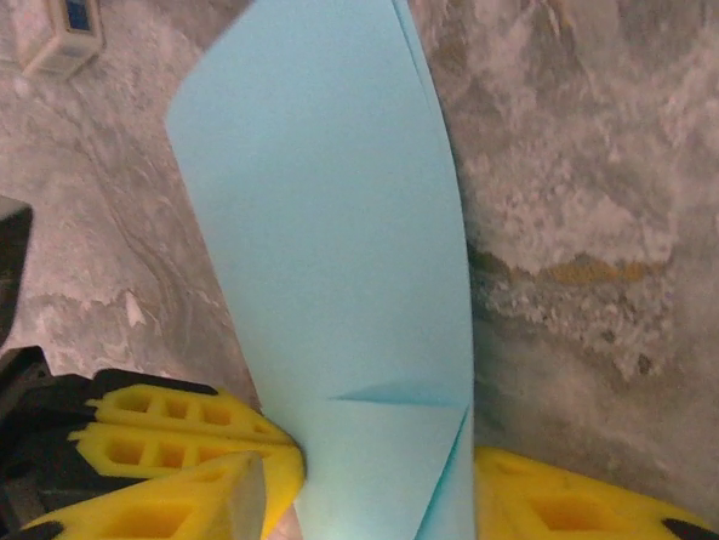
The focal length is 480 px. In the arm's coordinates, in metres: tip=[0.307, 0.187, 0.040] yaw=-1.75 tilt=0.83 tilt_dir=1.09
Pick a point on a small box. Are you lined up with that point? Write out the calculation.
Small box: pixel (58, 35)
Where the gripper would land if lowered vertically: (436, 427)
Offset right in the image ≈ -0.165 m
Offset up in the image ≈ 0.114 m
Image right, in the arm's axes = (cos(yaw), sin(yaw)) = (cos(-1.75), sin(-1.75)) = (-0.178, -0.984)
Image up, in the arm's axes = (-sin(yaw), cos(yaw)) = (0.984, -0.178)
Move = offset right * image right + offset up * image up = -0.165 * (-0.178, -0.984) + 0.114 * (0.984, -0.178) = (0.142, 0.142) m
New position = tip + move = (0.307, 0.187) + (0.142, 0.142) = (0.449, 0.329) m
Distance to move = sqrt(0.142^2 + 0.142^2) = 0.201 m
Lined up (within 0.02 m)? 0.201 >= 0.02, so no
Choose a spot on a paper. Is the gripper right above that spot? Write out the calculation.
Paper: pixel (309, 140)
Where the gripper would land if lowered vertically: (436, 427)
Offset right in the image ≈ -0.038 m
Offset up in the image ≈ 0.066 m
Image right, in the arm's axes = (cos(yaw), sin(yaw)) = (cos(-1.75), sin(-1.75)) = (-0.178, -0.984)
Image up, in the arm's axes = (-sin(yaw), cos(yaw)) = (0.984, -0.178)
Move = offset right * image right + offset up * image up = -0.038 * (-0.178, -0.984) + 0.066 * (0.984, -0.178) = (0.072, 0.026) m
New position = tip + move = (0.307, 0.187) + (0.072, 0.026) = (0.379, 0.213) m
Distance to move = sqrt(0.072^2 + 0.026^2) = 0.077 m
Lined up (within 0.02 m)? 0.077 >= 0.02, so no
